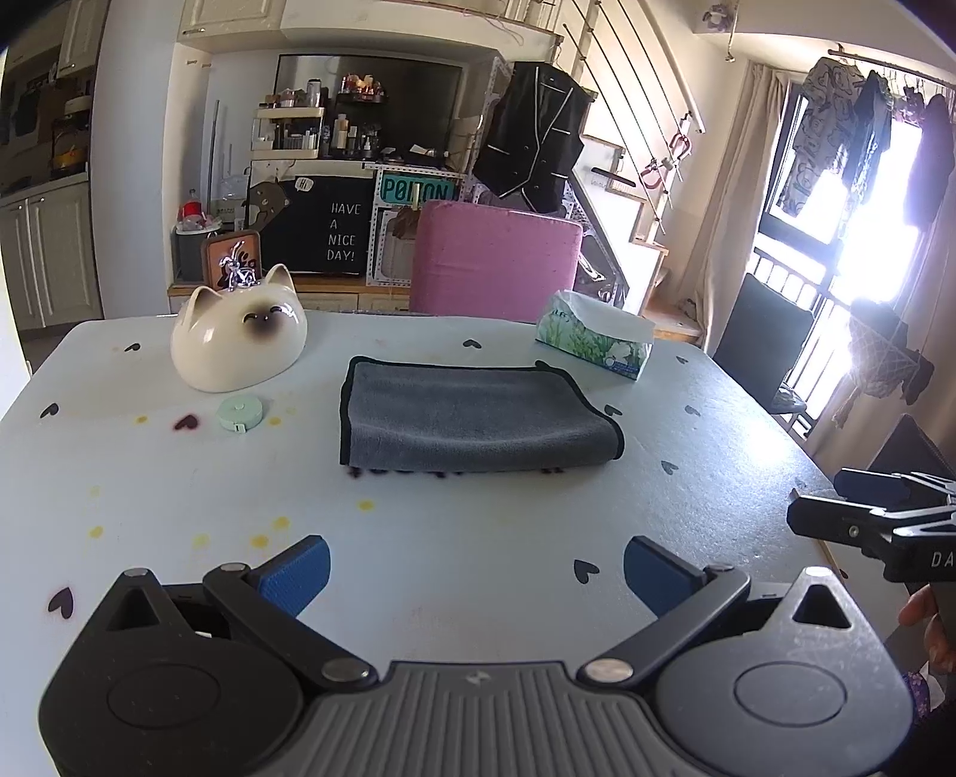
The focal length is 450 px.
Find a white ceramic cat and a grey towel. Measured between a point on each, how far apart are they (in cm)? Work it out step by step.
White ceramic cat: at (237, 338), depth ≈ 41.9 cm
Grey towel: at (406, 416), depth ≈ 45.9 cm
Difference in the image plane ≈ 20.0 cm
Depth difference = 45.9 − 41.9 = 4.0 cm
Distance = √(difference in the image plane² + depth difference²) = √(20.0² + 4.0²) = 20.4 cm
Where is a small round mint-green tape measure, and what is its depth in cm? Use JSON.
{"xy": [240, 413], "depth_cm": 40.9}
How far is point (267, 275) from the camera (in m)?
0.456
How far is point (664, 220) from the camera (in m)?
2.120
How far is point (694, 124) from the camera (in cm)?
171.4
